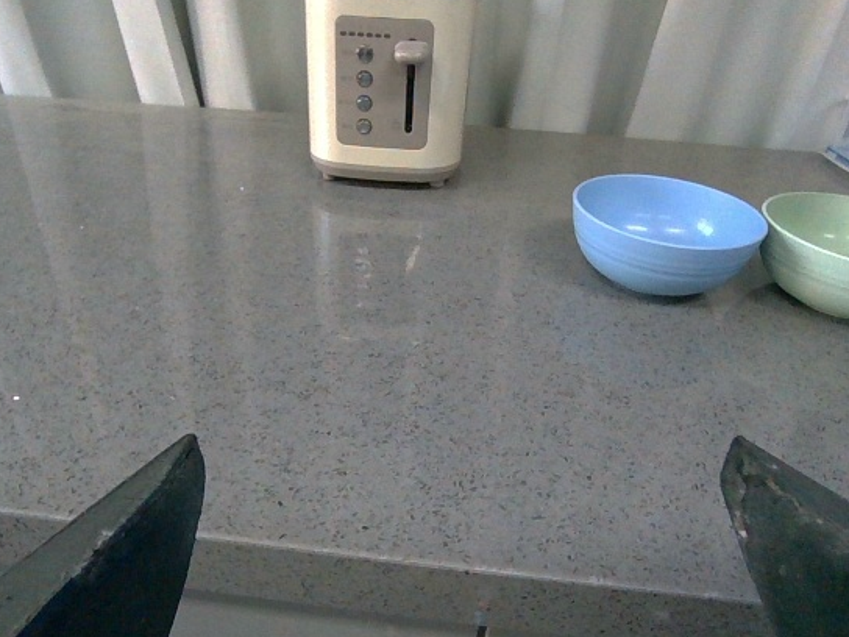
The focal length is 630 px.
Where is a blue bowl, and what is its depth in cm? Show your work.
Position in the image: (654, 247)
Edge pixels: (574, 225), (757, 248)
Size in the image = √((757 - 574)² + (248 - 225)²) = 184 px
Real size ≈ 11.6 cm
Depth = focal length × real size / size in the image = 630 × 11.6 / 184 = 39.7 cm
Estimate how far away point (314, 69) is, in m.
0.553
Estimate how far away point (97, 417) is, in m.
0.319
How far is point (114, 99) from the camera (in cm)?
88.8
